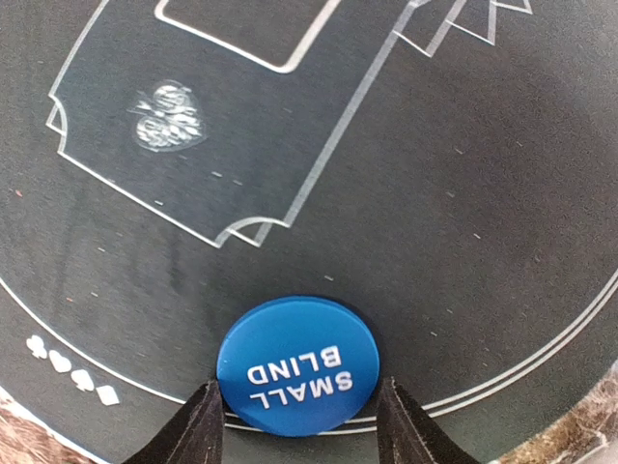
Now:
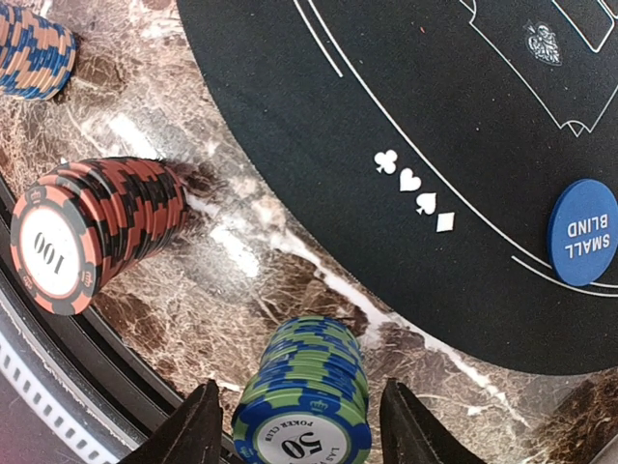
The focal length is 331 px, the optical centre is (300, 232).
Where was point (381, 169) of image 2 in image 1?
[37, 355]
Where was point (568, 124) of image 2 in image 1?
[233, 233]
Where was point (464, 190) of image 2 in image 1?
[109, 364]
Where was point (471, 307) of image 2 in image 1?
out of view
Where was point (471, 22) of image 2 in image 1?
[61, 150]
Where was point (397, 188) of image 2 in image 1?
[54, 370]
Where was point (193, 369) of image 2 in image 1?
out of view
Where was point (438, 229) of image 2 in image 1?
[106, 403]
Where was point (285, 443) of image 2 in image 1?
out of view
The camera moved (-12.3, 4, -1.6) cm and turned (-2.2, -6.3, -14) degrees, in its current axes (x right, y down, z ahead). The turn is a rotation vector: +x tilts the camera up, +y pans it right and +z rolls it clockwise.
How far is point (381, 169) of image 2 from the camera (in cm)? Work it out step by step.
In image 1: (37, 355)
Lens distortion: too large to triangulate
Estimated depth ≈ 11.6 cm
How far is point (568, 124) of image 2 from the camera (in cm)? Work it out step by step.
In image 1: (233, 233)
Lens distortion: too large to triangulate
Estimated depth ≈ 10.5 cm
